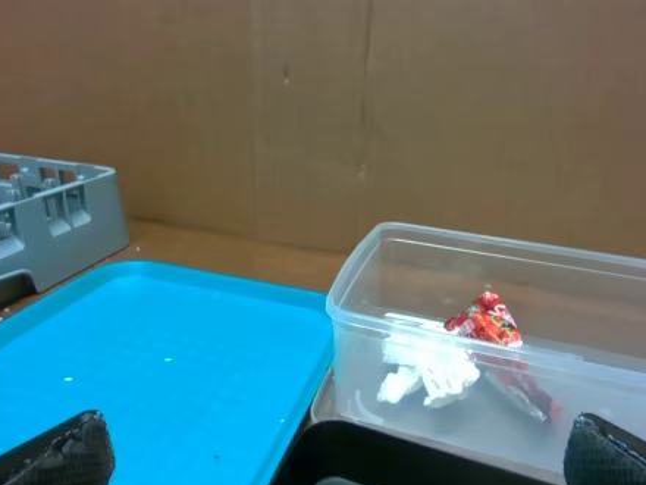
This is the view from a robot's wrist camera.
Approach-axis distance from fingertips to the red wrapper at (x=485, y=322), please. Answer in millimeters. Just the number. 291
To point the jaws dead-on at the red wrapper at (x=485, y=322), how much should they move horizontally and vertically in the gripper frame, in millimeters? 130 to the right, then 152 down
